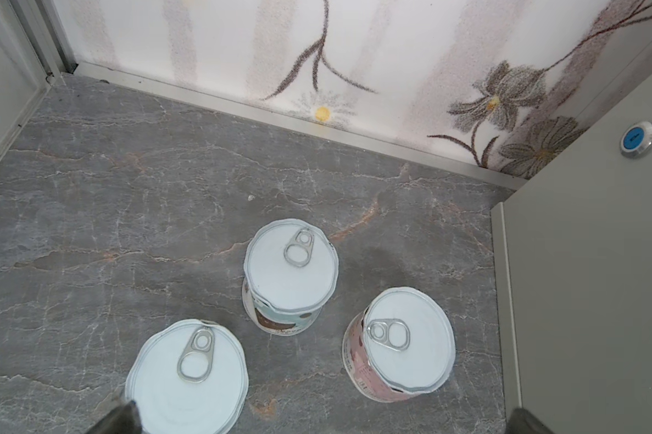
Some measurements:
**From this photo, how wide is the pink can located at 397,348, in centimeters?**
9.1cm.

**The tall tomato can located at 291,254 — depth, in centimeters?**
29.2cm.

